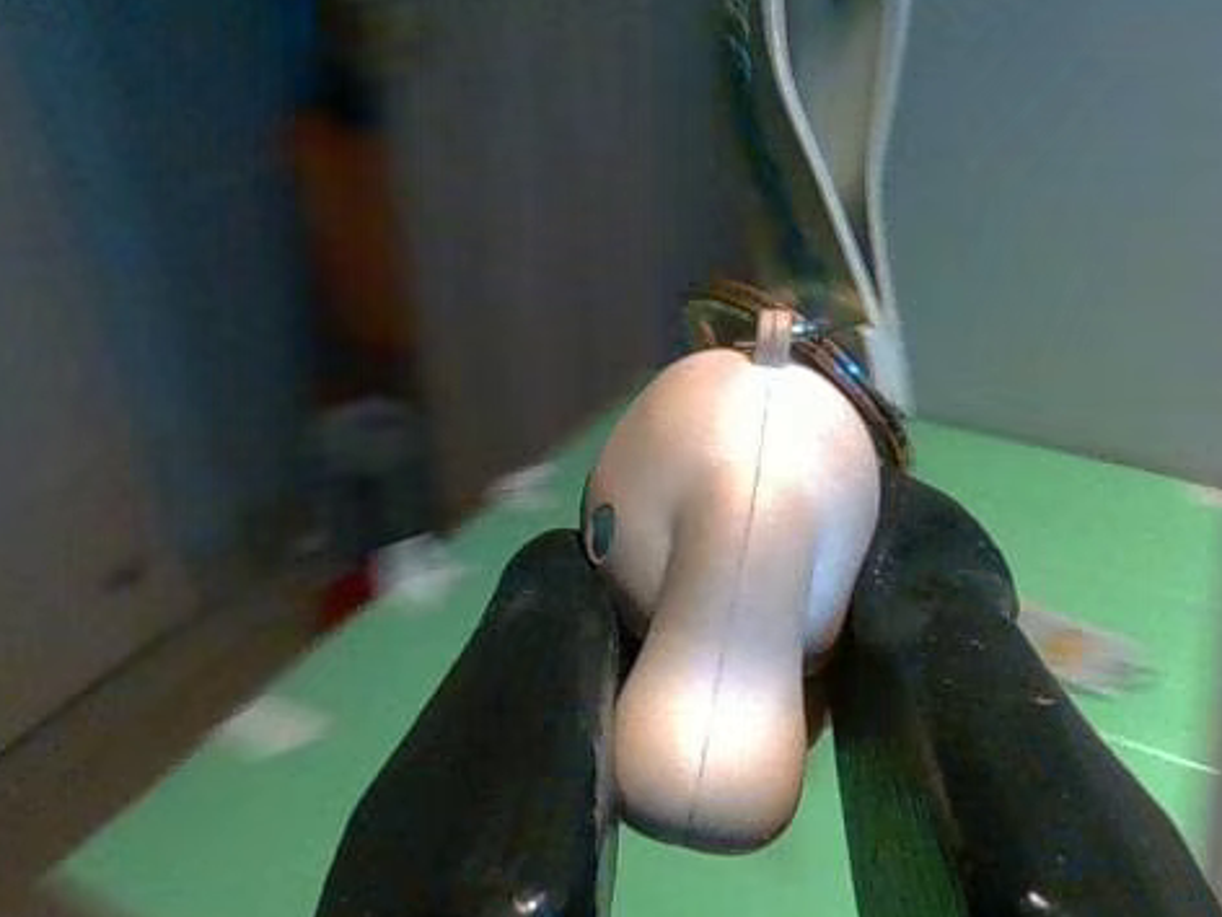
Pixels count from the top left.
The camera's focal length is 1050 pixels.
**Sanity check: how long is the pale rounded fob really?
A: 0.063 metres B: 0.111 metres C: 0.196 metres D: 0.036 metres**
D

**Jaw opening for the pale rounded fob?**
0.018 metres.

